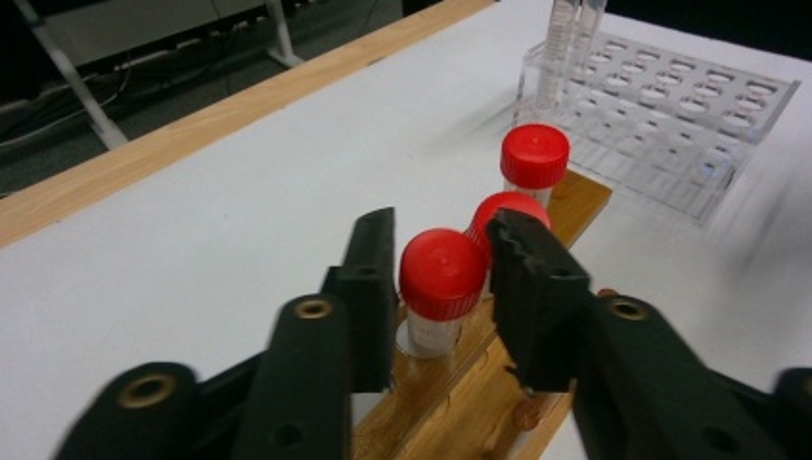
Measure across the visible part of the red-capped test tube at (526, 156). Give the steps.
True span: about 2.1 cm
Edges: (502, 147), (564, 172)
Span in the image = sqrt((564 - 502)^2 + (172 - 147)^2) = 67 px
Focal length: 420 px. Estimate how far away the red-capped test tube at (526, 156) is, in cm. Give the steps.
Depth = focal length * true span / span in the image = 420 * 2.1 / 67 = 13.2 cm
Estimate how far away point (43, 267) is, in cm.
27.2
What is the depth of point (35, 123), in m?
1.50
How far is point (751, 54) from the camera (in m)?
0.43
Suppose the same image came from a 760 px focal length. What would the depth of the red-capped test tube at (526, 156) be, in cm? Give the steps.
Depth = focal length * true span / span in the image = 760 * 2.1 / 67 = 23.8 cm
